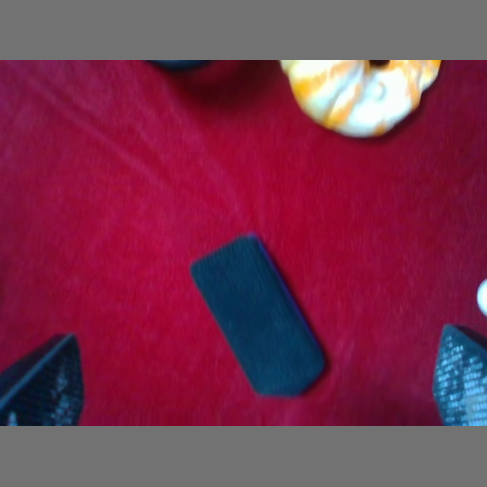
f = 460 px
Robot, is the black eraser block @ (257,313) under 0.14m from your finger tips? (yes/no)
No

